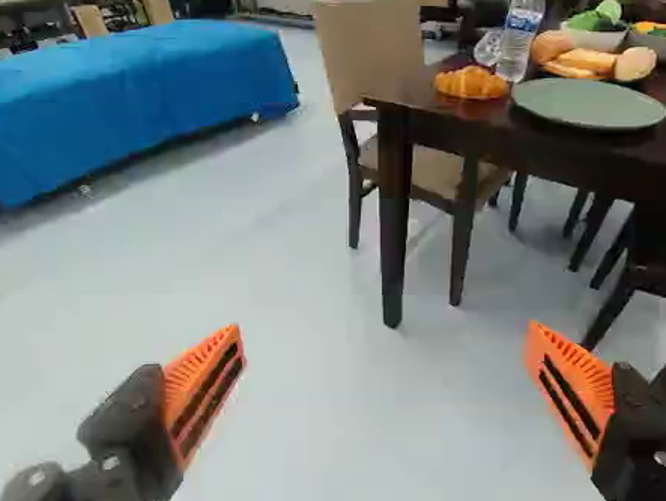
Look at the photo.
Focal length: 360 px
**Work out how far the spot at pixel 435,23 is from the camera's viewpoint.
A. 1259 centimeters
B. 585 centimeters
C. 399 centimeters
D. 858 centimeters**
C. 399 centimeters

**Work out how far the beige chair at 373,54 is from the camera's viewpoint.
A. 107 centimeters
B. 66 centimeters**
A. 107 centimeters

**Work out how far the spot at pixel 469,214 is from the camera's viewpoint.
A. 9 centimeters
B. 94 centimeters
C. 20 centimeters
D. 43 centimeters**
B. 94 centimeters

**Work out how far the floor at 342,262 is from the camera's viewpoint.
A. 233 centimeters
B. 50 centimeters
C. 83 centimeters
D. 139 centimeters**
D. 139 centimeters

